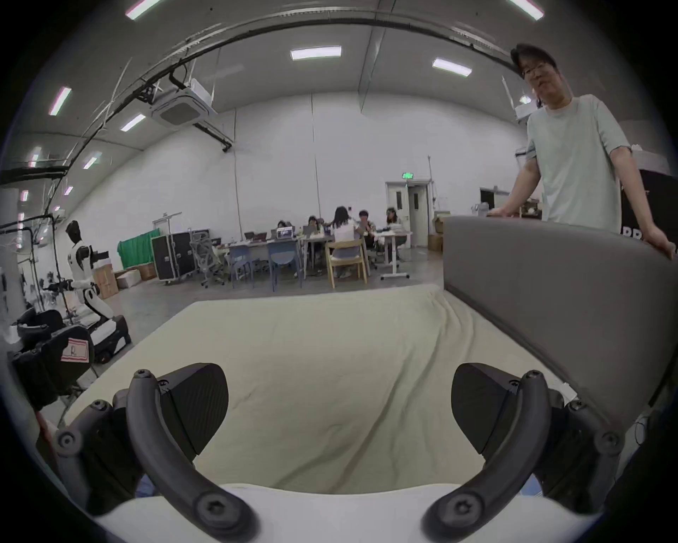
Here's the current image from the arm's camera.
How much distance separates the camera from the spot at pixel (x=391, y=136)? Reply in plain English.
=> It's 17.4 ft away.
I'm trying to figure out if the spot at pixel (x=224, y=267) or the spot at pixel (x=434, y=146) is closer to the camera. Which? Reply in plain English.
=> the spot at pixel (x=224, y=267)
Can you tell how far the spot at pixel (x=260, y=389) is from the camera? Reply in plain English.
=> 1.9 ft or so.
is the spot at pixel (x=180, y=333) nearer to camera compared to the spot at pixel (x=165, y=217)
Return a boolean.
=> true
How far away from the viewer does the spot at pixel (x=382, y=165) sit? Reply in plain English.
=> It's roughly 18.1 ft from the lens.
